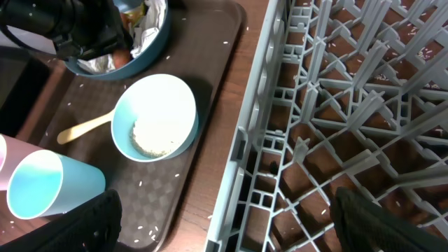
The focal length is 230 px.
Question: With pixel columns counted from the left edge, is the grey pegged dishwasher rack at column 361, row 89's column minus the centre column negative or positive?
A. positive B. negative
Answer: A

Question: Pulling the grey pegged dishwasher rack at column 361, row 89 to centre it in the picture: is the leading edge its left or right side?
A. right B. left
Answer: B

